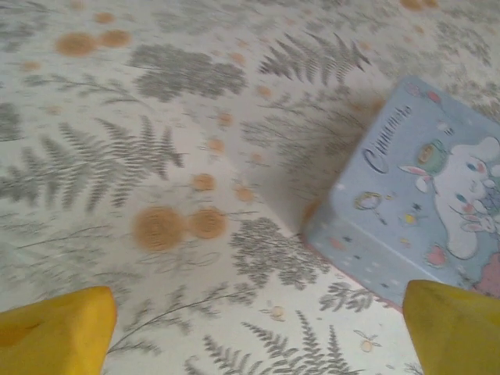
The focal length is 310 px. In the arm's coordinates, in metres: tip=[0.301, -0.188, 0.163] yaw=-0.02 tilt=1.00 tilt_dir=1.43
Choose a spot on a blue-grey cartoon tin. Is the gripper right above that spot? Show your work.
Blue-grey cartoon tin: at (422, 211)
Spot straight below the gripper: (220, 338)
Error right in the picture ≈ 0.130 m
Error up in the picture ≈ 0.074 m
Picture right, in the arm's axes = (cos(yaw), sin(yaw)) = (cos(-0.02), sin(-0.02)) = (1.000, -0.020)
Picture up, in the arm's axes = (-sin(yaw), cos(yaw)) = (0.020, 1.000)
Move = error right · picture right + error up · picture up = 0.130 · (1.000, -0.020) + 0.074 · (0.020, 1.000) = (0.131, 0.071) m
Target = tip + move = (0.301, -0.188) + (0.131, 0.071) = (0.432, -0.117) m
Length of the move = √(0.131² + 0.071²) = 0.149 m
Lined up (within 0.02 m)? 0.149 ≥ 0.02, so no
